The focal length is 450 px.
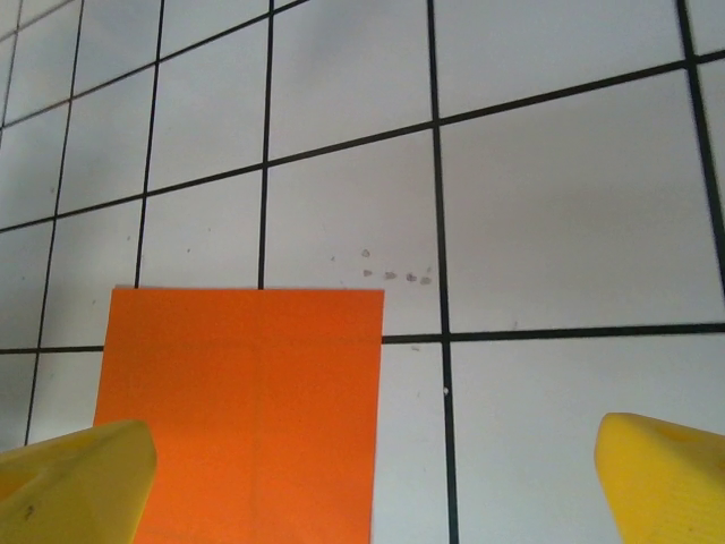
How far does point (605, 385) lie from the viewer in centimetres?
16.2

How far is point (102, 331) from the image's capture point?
29.1 cm

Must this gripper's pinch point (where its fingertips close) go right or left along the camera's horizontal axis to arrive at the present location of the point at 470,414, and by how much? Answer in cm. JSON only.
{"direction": "right", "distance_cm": 4.2}

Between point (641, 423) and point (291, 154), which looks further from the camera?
point (291, 154)

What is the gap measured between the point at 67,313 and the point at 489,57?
31.3 centimetres

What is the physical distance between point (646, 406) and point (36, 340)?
14.77 inches

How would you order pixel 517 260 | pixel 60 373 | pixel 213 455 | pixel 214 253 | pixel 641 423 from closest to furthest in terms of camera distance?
pixel 641 423 < pixel 517 260 < pixel 213 455 < pixel 214 253 < pixel 60 373

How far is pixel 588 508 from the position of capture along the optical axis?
0.158 meters

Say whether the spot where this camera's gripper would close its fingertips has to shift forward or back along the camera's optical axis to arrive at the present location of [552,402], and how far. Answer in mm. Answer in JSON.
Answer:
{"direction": "forward", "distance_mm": 76}

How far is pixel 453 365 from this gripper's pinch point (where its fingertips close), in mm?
101

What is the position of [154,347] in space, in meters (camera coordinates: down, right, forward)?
(0.042, -0.124, 0.267)

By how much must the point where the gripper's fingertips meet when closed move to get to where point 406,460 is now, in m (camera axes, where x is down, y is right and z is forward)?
(0.044, 0.017, 0.097)

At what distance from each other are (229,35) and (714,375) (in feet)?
1.013

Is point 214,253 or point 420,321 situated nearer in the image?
point 420,321

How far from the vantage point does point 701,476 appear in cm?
6.5

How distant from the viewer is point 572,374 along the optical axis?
16.8 cm

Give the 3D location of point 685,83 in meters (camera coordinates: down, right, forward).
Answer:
(-0.073, 0.122, 0.167)

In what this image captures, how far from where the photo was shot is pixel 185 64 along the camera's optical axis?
30.0cm

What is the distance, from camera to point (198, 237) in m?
0.267

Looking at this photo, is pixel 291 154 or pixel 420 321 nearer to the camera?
pixel 420 321

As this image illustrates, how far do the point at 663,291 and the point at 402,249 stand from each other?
0.103 m

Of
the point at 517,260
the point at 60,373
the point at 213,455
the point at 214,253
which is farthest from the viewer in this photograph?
the point at 60,373

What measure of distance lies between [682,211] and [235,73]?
249 mm

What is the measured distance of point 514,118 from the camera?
194mm

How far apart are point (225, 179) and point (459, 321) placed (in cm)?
16.2

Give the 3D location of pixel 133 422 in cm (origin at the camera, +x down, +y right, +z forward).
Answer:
(2.9, -4.6, 8.9)

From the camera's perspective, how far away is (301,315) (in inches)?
8.85
